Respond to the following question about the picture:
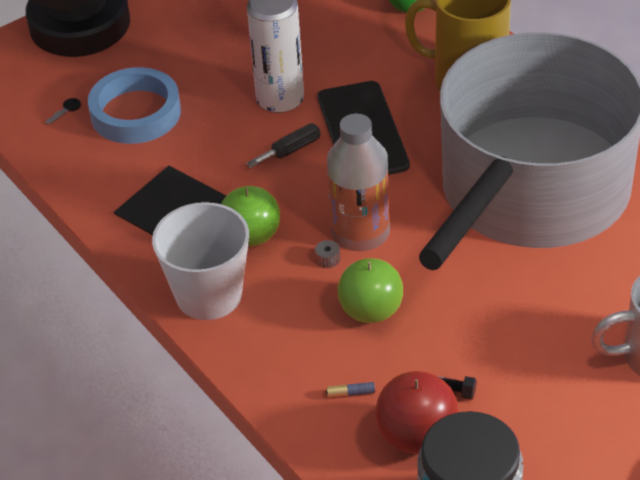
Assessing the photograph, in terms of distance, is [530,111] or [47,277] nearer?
[530,111]

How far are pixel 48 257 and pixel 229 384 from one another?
113.5 cm

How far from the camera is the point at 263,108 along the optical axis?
1.83m

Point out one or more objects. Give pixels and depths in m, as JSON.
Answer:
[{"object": "key", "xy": [67, 107], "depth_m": 1.847}, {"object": "can", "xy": [276, 54], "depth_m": 1.764}]

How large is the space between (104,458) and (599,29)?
47.69 inches

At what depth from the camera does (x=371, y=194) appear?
63.90 inches

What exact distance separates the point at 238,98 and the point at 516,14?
126.8cm

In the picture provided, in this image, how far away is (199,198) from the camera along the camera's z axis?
1.74m

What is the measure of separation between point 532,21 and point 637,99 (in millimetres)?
1353

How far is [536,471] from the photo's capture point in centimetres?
147.8

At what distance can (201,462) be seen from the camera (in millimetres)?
2347

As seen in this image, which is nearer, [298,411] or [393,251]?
[298,411]

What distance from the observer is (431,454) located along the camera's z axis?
1379mm

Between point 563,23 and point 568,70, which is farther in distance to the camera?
point 563,23

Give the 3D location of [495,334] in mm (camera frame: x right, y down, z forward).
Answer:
(166, 90, 1591)

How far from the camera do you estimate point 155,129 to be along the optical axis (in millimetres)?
1799

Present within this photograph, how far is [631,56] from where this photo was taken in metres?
2.91

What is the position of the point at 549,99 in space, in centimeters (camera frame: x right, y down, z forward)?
(24.3, -14.9, 177.7)
